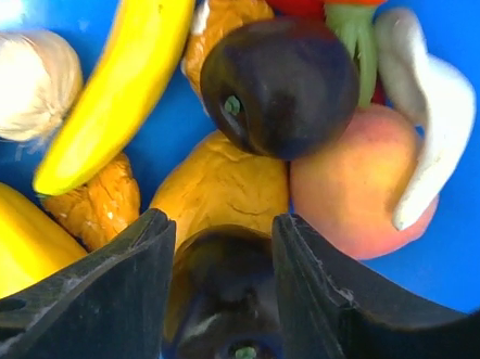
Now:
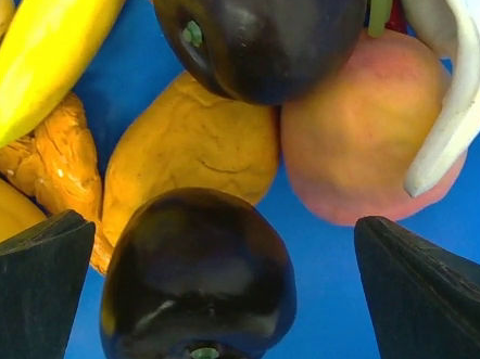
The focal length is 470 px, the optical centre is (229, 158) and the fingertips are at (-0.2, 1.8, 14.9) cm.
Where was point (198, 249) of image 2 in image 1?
[239, 269]
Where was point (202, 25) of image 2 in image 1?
[242, 99]
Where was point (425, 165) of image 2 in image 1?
[407, 205]
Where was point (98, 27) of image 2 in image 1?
[151, 99]
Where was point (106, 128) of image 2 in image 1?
[145, 180]
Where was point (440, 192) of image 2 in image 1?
[419, 230]
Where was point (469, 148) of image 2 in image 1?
[440, 194]
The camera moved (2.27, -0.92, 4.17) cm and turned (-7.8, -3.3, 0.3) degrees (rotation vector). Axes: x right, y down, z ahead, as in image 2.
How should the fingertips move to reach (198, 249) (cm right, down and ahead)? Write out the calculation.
In image 1: (239, 269)
Lens distortion: small
With the camera's turn undone = (239, 269) rotated by (7.8, 3.3, -0.3) degrees = (266, 203)
Disparity in x = 266 - 198 = 68 px
Pixels from centre = 266 - 229 = 37 px
Depth = (focal length * move right - pixels from centre * move ahead) / disparity = (470 * 2.27 - 37 * 4.17) / 68 = (1066.9 - 154.29) / 68 = 912.61 / 68 = 13.4 cm
Right of the camera = (x - centre x) * depth / focal length = (198 - 229) * 13.4 / 470 = -0.9 cm
Down from the camera = (y - centre y) * depth / focal length = (249 - 158) * 13.4 / 470 = 2.6 cm
Offset = (right, down, depth) - fingertips = (-0.9, 2.6, 13.4) - (-0.2, 1.8, 14.9) = (-0.7, 0.8, -1.5) cm
Between the fingers? yes
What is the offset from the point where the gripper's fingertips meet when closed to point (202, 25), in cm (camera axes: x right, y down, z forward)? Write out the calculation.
In image 1: (242, 99)
Lens distortion: small
With the camera's turn undone = (242, 99) rotated by (7.8, 3.3, -0.3) degrees = (269, 32)
Disparity in x = 269 - 202 = 67 px
Pixels from centre = 269 - 229 = 40 px
Depth = (focal length * move right - pixels from centre * move ahead) / disparity = (470 * 2.27 - 40 * 4.17) / 67 = (1066.9 - 166.8) / 67 = 900.1 / 67 = 13.4 cm
Right of the camera = (x - centre x) * depth / focal length = (202 - 229) * 13.4 / 470 = -0.8 cm
Down from the camera = (y - centre y) * depth / focal length = (25 - 158) * 13.4 / 470 = -3.8 cm
Offset = (right, down, depth) - fingertips = (-0.8, -3.8, 13.4) - (-0.2, 1.8, 14.9) = (-0.6, -5.6, -1.5) cm
Between the fingers? no
